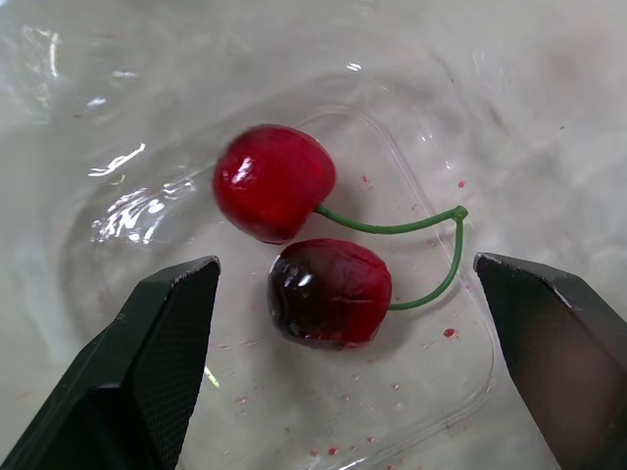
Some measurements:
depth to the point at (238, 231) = 116 mm
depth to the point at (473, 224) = 121 mm
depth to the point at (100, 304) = 114 mm
